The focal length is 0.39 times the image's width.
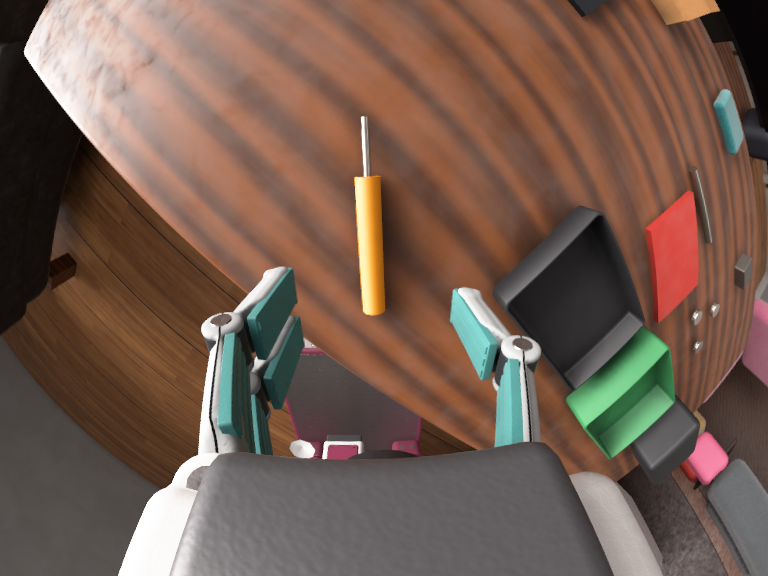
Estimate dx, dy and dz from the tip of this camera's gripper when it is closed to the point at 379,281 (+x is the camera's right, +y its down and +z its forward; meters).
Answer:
(0.000, -0.021, 0.113)

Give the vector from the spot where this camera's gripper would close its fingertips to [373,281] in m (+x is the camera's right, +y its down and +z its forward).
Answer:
(-0.005, -0.021, 0.111)

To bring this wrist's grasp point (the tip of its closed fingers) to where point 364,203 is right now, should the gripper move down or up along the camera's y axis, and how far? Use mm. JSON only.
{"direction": "up", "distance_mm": 79}

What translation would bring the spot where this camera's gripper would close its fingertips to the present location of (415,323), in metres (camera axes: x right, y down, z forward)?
(0.034, 0.019, 0.152)

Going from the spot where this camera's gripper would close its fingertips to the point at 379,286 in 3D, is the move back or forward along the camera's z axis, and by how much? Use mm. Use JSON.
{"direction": "forward", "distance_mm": 115}

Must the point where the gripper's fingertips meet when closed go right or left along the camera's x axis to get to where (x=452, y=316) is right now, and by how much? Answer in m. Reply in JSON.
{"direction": "right", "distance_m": 0.037}

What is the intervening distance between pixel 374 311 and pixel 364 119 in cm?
15.6

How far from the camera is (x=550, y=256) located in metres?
0.229

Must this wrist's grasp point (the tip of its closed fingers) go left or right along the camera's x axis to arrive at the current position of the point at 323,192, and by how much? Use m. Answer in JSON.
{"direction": "left", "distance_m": 0.046}

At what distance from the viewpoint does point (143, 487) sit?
1805 mm

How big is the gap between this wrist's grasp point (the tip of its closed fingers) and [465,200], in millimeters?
156

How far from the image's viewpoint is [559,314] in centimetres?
28.4

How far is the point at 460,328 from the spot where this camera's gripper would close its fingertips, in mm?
39

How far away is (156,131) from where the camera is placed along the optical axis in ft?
0.632

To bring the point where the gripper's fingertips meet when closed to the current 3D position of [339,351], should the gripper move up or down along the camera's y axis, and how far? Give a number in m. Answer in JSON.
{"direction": "down", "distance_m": 0.049}

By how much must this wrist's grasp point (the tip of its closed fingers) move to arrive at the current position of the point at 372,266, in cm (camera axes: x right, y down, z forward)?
(-0.6, -3.2, 10.6)

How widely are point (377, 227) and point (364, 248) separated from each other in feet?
0.064

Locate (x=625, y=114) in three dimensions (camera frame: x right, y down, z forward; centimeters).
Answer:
(24.9, -17.9, 19.8)

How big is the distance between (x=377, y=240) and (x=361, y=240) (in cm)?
1.3

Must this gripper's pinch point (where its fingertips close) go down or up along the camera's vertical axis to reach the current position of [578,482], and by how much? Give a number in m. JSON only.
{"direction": "down", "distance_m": 0.016}
